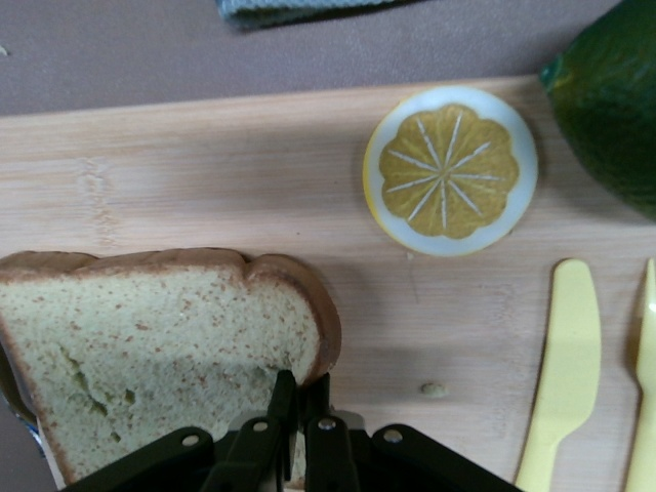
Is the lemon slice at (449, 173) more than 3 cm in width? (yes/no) yes
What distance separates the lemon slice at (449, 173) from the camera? 13.5 cm
